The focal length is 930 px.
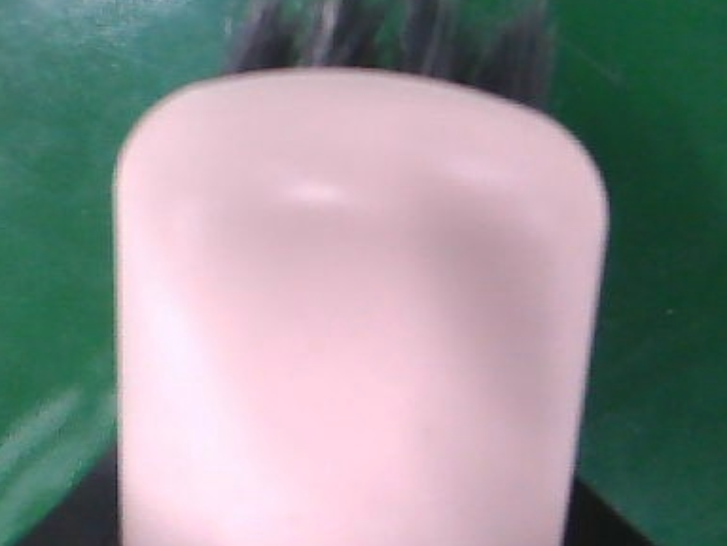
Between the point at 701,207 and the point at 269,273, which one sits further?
the point at 701,207

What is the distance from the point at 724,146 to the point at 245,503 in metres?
0.16

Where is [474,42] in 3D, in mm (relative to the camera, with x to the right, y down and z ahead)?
(22, -47, 189)

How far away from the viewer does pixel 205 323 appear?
0.08 meters

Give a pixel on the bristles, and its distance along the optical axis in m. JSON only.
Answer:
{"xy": [426, 23], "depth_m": 0.189}

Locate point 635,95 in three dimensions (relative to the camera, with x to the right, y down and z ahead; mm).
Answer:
(58, -38, 202)

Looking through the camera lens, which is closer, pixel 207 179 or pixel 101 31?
pixel 207 179

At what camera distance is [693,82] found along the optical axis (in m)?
0.20

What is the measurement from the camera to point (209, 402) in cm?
8.3

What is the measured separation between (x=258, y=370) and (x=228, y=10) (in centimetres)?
13.5

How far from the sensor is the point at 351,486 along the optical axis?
83 millimetres

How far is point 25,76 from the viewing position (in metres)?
0.20

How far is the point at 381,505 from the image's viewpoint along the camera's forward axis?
0.08m

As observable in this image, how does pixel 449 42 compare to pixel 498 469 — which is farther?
pixel 449 42

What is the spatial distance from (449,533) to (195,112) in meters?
0.04

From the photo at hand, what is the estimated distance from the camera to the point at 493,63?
188 millimetres

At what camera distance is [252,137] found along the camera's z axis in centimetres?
8.1

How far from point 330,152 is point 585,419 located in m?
0.17
